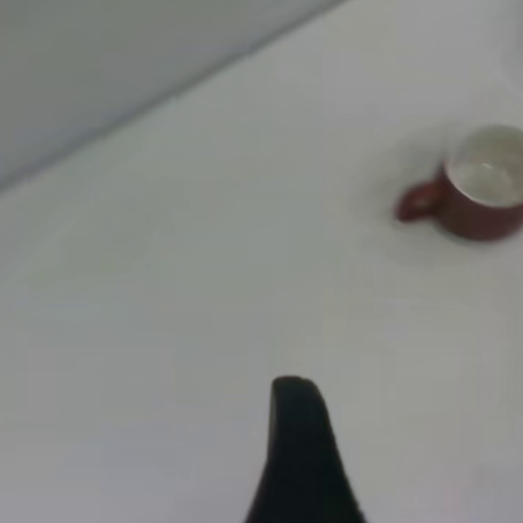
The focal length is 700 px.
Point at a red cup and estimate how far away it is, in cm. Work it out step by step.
Pixel: (480, 197)
Endpoints: (448, 159), (513, 231)
Span in the image = sqrt((513 - 448)^2 + (231 - 159)^2) = 97 px
Actual span ≈ 8.9 cm
Depth = focal length * actual span / span in the image = 700 * 8.9 / 97 = 64.2 cm
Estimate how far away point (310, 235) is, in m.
0.710
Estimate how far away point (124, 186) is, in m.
0.781
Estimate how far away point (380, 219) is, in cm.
69.9
